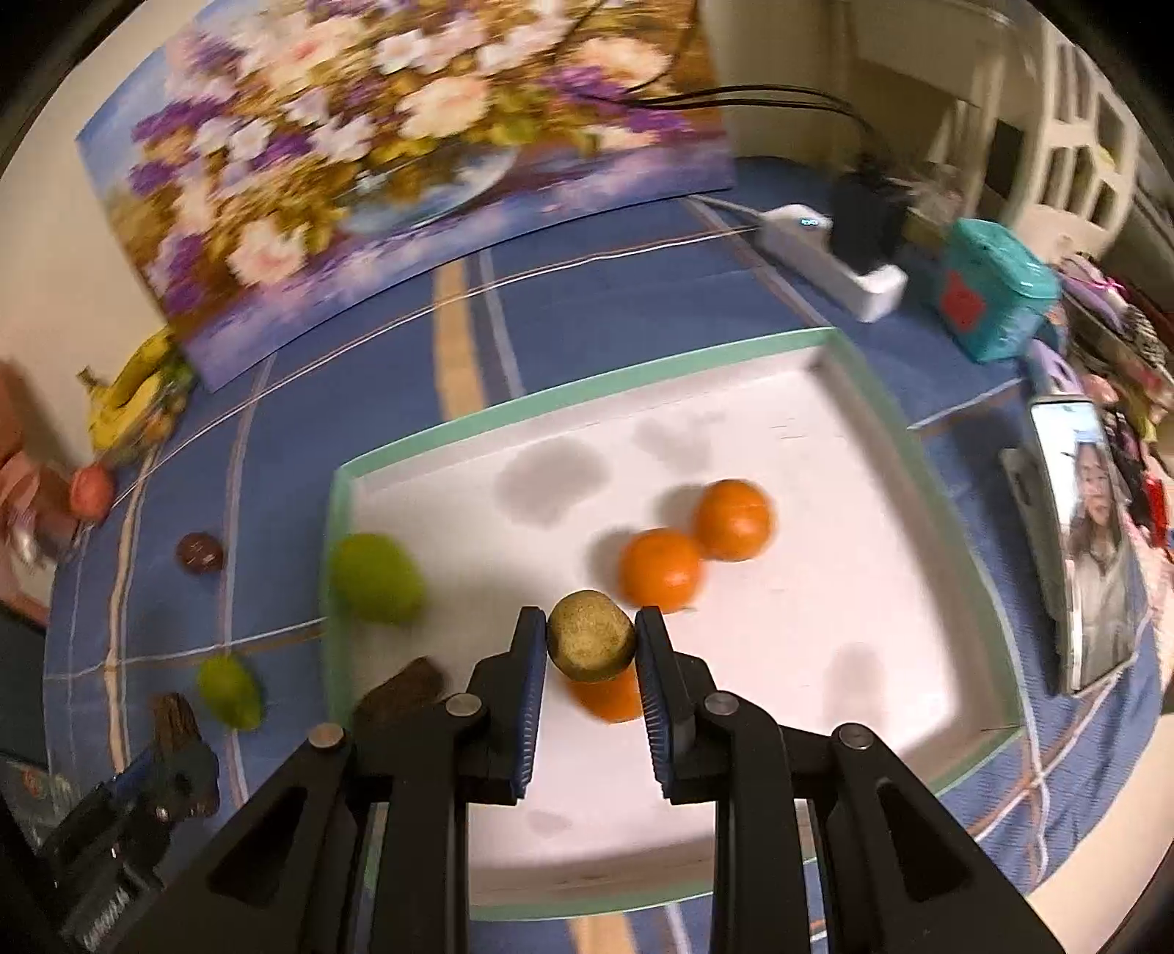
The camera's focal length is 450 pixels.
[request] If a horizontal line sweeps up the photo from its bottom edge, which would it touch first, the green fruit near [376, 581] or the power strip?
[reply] the green fruit
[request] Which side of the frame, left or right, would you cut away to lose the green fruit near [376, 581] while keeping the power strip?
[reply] left
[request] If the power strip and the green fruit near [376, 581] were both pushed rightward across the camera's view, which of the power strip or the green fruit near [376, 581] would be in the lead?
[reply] the power strip
